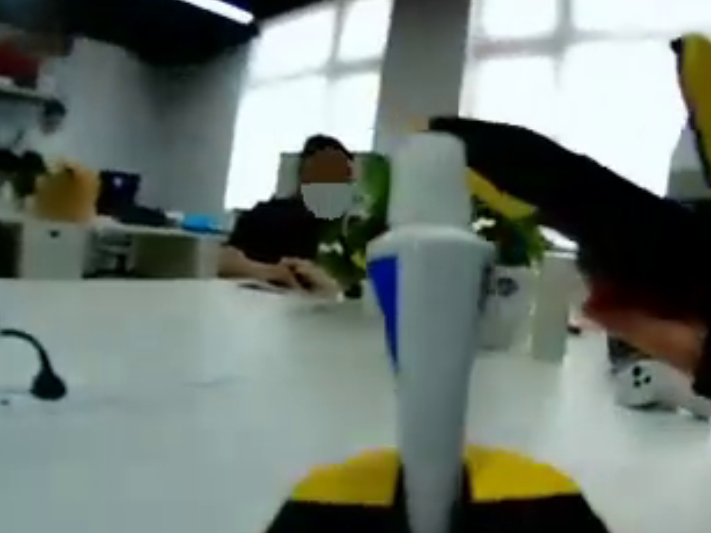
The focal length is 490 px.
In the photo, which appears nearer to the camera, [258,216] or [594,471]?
[594,471]

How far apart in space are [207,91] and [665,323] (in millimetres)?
5020

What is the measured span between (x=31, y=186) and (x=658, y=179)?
374.2 centimetres

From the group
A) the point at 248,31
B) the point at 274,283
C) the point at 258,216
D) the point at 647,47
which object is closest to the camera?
the point at 274,283

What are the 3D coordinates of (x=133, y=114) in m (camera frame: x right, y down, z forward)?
(-2.460, -1.564, 4.674)

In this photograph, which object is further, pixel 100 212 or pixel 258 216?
pixel 100 212

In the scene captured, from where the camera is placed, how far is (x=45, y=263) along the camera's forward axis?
229.0 centimetres

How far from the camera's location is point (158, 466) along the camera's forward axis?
31.3cm

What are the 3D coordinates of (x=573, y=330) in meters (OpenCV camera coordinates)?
(0.468, 0.145, 0.972)

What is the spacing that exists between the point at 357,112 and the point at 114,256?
8.162 ft

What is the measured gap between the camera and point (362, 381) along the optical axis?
1.888 feet

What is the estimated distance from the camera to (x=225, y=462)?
1.117 feet

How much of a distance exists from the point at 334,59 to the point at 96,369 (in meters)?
3.41

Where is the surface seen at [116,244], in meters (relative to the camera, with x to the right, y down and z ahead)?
(-2.159, -0.163, 3.981)

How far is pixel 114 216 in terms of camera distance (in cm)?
305.7

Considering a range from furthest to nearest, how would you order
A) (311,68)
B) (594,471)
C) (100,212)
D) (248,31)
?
(248,31) > (311,68) > (100,212) > (594,471)

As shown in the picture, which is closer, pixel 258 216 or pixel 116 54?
pixel 258 216

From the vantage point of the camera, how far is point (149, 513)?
0.26 metres

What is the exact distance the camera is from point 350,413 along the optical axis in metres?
0.47

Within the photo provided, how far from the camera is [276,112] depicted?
386.0cm

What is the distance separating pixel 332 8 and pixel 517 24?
1667 millimetres

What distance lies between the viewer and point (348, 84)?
3.33 meters

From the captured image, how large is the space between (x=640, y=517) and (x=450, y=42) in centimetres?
291.7
